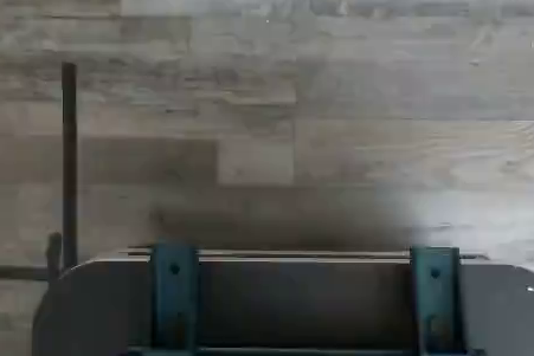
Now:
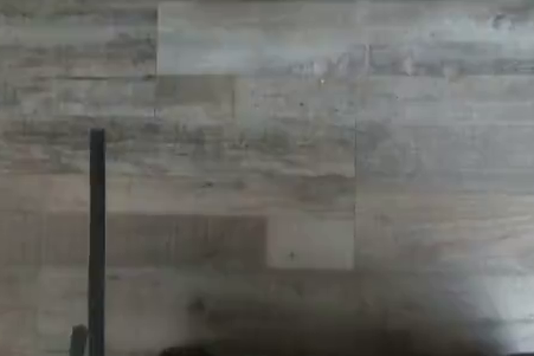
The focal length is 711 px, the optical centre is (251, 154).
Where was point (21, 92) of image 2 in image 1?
[0, 30]
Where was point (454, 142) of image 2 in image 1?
[381, 75]
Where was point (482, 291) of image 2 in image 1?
[403, 203]
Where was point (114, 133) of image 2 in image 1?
[83, 66]
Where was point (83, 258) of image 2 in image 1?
[57, 176]
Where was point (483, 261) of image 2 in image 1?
[404, 178]
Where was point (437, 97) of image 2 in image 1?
[367, 35]
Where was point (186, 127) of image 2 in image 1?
[147, 61]
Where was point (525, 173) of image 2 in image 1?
[442, 102]
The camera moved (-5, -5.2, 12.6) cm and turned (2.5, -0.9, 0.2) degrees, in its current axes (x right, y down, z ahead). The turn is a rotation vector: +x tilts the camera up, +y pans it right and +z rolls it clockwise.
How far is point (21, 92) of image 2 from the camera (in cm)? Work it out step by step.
Match in image 1: (0, 30)
Lens distortion: small
Corrected for the turn = (0, 30) rotated by (-2.5, 0.9, -0.2) degrees = (14, 63)
Disparity in y = 63 - 92 = -29 px
Pixels from centre = 63 - 154 = -91 px
Depth = (focal length * move down - pixels from centre * move ahead) / disparity = (711 * (-5.2) - (-91) * 12.6) / (-29) = (-3697.2 - (-1146.6)) / (-29) = -2550.6 / (-29) = 88.0 cm
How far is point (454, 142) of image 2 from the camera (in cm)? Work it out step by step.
Match in image 1: (381, 75)
Lens distortion: small
Corrected for the turn = (381, 75) rotated by (-2.5, 0.9, -0.2) degrees = (392, 106)
Disparity in x = 392 - 454 = -62 px
Pixels from centre = 392 - 251 = 141 px
Depth = (focal length * move right - pixels from centre * move ahead) / disparity = (711 * (-5) - 141 * 12.6) / (-62) = (-3555 - 1776.6) / (-62) = -5331.6 / (-62) = 86.0 cm
